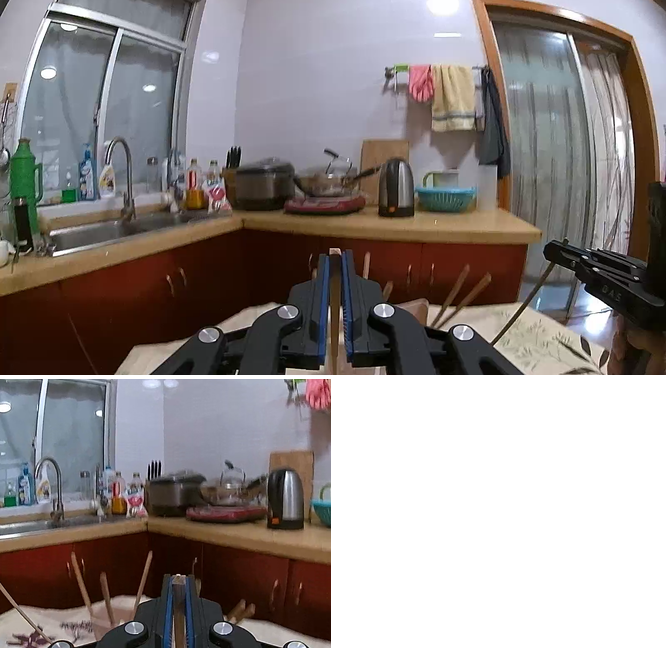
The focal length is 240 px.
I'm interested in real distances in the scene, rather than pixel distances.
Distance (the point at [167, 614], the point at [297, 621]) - 698mm
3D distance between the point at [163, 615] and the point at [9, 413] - 1805mm
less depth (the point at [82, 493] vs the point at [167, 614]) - The point at [167, 614]
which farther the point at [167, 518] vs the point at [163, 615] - The point at [167, 518]
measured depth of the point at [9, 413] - 1296mm
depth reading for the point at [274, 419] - 1138mm
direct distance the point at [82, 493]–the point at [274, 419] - 1330mm
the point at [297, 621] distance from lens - 582mm
